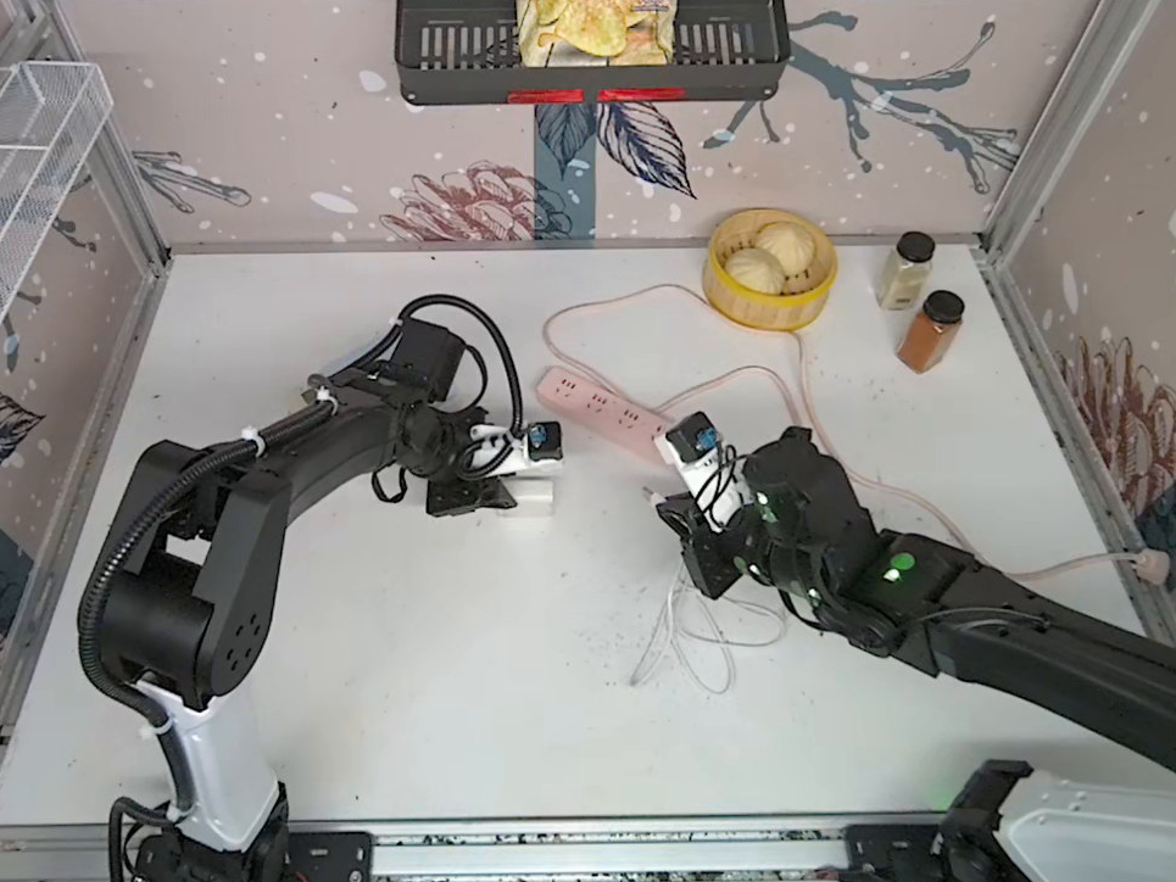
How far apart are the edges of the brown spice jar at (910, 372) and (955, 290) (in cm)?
11.0
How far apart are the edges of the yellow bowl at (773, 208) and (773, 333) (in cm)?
17.8
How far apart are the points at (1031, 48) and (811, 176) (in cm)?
29.7
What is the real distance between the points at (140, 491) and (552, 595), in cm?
51.1
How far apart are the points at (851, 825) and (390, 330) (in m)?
0.600
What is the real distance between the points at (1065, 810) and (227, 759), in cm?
56.5
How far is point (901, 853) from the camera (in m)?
0.751
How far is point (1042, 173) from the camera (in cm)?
116.4
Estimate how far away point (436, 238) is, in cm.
126.5
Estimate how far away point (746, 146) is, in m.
1.179
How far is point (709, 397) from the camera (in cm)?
106.7
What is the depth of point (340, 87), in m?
1.102
